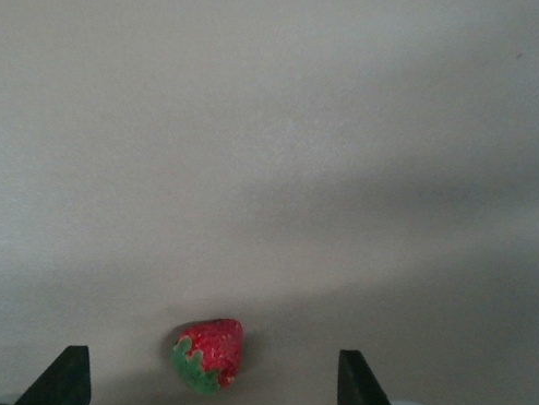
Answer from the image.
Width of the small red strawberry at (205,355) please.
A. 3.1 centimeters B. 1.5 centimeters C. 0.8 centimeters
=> A.
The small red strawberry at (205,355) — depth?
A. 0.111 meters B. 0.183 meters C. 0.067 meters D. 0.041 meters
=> B.
